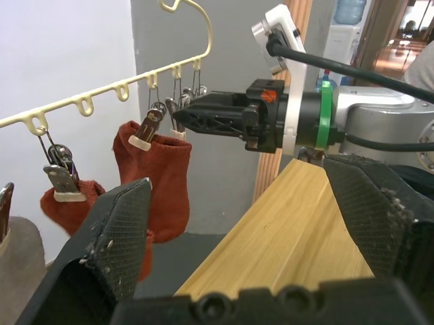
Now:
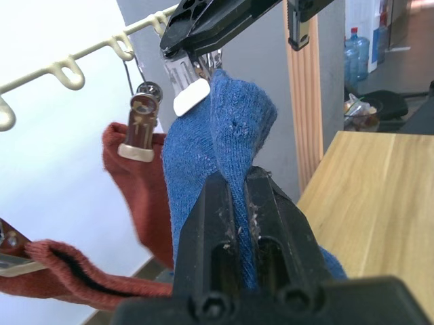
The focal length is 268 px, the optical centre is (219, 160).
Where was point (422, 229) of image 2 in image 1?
[332, 242]
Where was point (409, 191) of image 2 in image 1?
[331, 215]
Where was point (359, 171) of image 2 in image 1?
[301, 193]
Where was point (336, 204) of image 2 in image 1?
[279, 214]
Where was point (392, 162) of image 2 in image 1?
[326, 191]
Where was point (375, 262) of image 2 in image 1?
[296, 258]
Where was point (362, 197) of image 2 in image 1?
[298, 212]
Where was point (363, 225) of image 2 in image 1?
[294, 232]
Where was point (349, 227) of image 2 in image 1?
[284, 231]
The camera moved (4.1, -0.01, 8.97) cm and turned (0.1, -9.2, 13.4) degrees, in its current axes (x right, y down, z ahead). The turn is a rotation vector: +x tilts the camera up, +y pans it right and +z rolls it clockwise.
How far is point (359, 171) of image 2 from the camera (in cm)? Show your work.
Same point in image 1: (301, 193)
Lens distortion: small
Corrected for the turn = (301, 193) rotated by (-0.1, 9.2, -13.4) degrees = (357, 169)
Parallax in x = 357 − 359 = -2 px, too small to triangulate
Estimated depth ≈ 41.0 cm
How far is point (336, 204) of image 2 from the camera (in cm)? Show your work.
Same point in image 1: (279, 214)
Lens distortion: small
Corrected for the turn = (279, 214) rotated by (-0.1, 9.2, -13.4) degrees = (338, 196)
Parallax in y = 196 − 204 = -8 px, too small to triangulate
Estimated depth ≈ 36.7 cm
